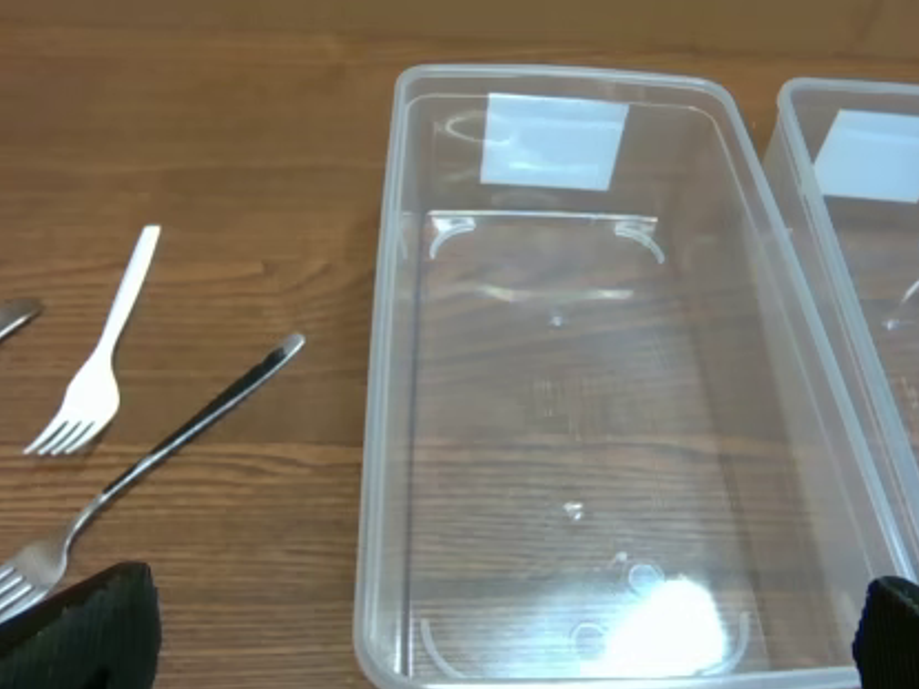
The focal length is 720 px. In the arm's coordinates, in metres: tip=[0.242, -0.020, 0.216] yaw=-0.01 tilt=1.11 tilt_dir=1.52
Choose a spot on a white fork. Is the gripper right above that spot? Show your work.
White fork: at (94, 391)
Where the gripper would land: below the image
Gap right in the image ≈ -0.189 m
Gap up in the image ≈ 0.167 m
Image right, in the arm's axes = (cos(yaw), sin(yaw)) = (cos(-0.01), sin(-0.01)) = (1.000, -0.010)
Image up, in the arm's axes = (-sin(yaw), cos(yaw)) = (0.010, 1.000)
Move = gap right * image right + gap up * image up = -0.189 * (1.000, -0.010) + 0.167 * (0.010, 1.000) = (-0.187, 0.169) m
New position = tip + move = (0.242, -0.020) + (-0.187, 0.169) = (0.055, 0.149) m
Length of the move = sqrt((-0.187)^2 + 0.169^2) = 0.252 m
Lined up (within 0.02 m)? 0.252 >= 0.02, so no
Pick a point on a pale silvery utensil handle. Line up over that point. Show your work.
Pale silvery utensil handle: at (133, 280)
Where the gripper would land: below the image
Gap right in the image ≈ -0.193 m
Gap up in the image ≈ 0.243 m
Image right, in the arm's axes = (cos(yaw), sin(yaw)) = (cos(-0.01), sin(-0.01)) = (1.000, -0.010)
Image up, in the arm's axes = (-sin(yaw), cos(yaw)) = (0.010, 1.000)
Move = gap right * image right + gap up * image up = -0.193 * (1.000, -0.010) + 0.243 * (0.010, 1.000) = (-0.191, 0.245) m
New position = tip + move = (0.242, -0.020) + (-0.191, 0.245) = (0.051, 0.225) m
Length of the move = sqrt((-0.191)^2 + 0.245^2) = 0.311 m
Lined up already (within 0.02 m)? 0.311 >= 0.02, so no
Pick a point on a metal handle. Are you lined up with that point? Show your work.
Metal handle: at (9, 317)
Where the gripper would land: below the image
Gap right in the image ≈ -0.247 m
Gap up in the image ≈ 0.209 m
Image right, in the arm's axes = (cos(yaw), sin(yaw)) = (cos(-0.01), sin(-0.01)) = (1.000, -0.010)
Image up, in the arm's axes = (-sin(yaw), cos(yaw)) = (0.010, 1.000)
Move = gap right * image right + gap up * image up = -0.247 * (1.000, -0.010) + 0.209 * (0.010, 1.000) = (-0.245, 0.211) m
New position = tip + move = (0.242, -0.020) + (-0.245, 0.211) = (-0.003, 0.191) m
Length of the move = sqrt((-0.245)^2 + 0.211^2) = 0.323 m
Lined up (within 0.02 m)? 0.323 >= 0.02, so no
